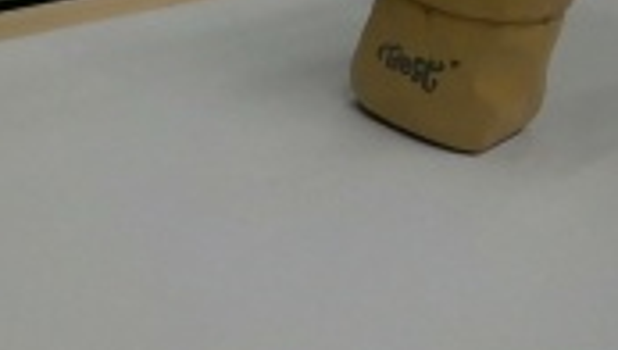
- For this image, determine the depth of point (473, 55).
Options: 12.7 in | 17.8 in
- 12.7 in
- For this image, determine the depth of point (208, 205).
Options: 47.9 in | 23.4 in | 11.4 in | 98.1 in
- 11.4 in
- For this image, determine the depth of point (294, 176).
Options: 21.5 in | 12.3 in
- 12.3 in
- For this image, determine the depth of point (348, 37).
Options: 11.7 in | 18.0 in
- 18.0 in
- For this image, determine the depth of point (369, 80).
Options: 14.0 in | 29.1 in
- 14.0 in
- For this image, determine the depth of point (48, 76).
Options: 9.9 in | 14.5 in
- 14.5 in
